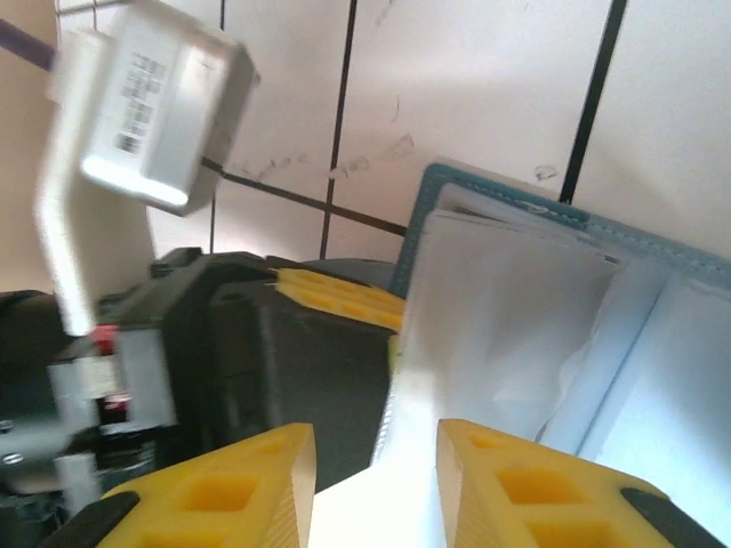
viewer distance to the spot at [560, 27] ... 126 mm
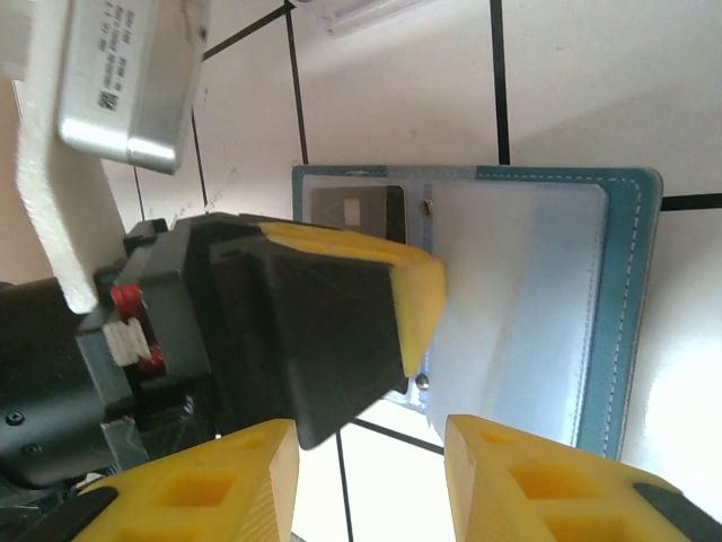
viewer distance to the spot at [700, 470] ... 128 mm
